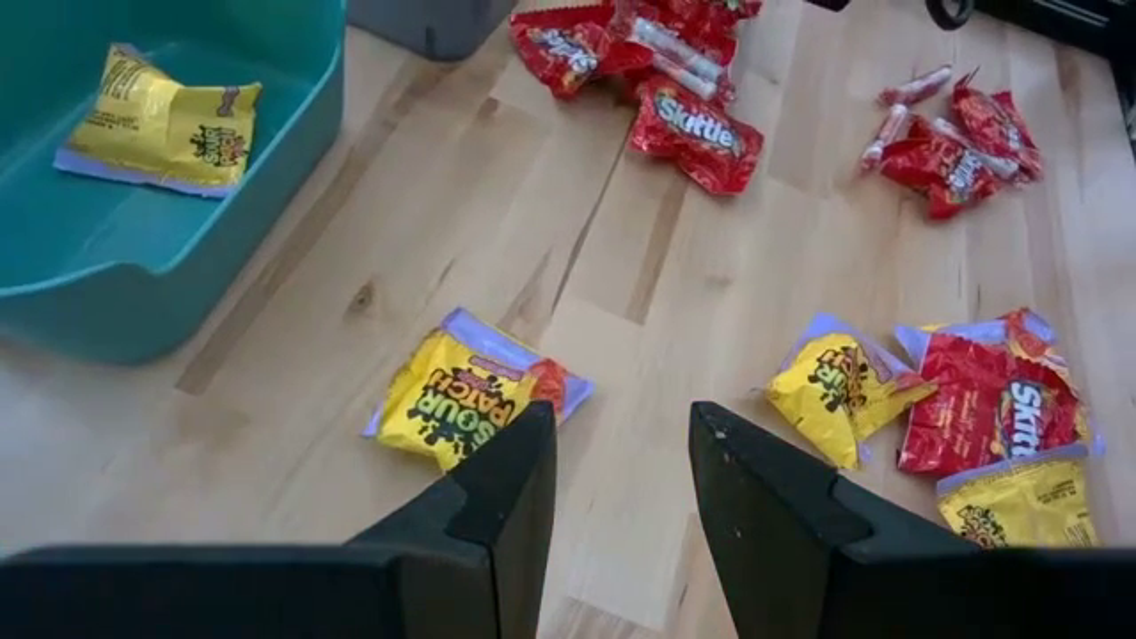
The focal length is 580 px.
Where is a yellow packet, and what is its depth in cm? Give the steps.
Location: (164, 134)
Endpoints: (145, 184), (168, 78)
Apparent size = √((168 - 145)² + (184 - 78)²) = 108 px
Real size ≈ 5.0 cm
Distance = focal length × real size / apparent size = 580 × 5.0 / 108 = 26.9 cm
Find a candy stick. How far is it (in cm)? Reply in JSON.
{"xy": [913, 91], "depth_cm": 40.8}
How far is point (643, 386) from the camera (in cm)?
27.0
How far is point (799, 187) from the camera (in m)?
0.354
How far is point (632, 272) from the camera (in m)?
0.300
